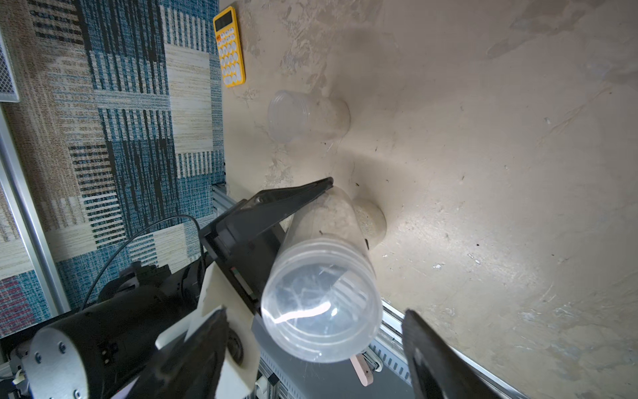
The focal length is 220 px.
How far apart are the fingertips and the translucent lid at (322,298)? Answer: ~0.011 m
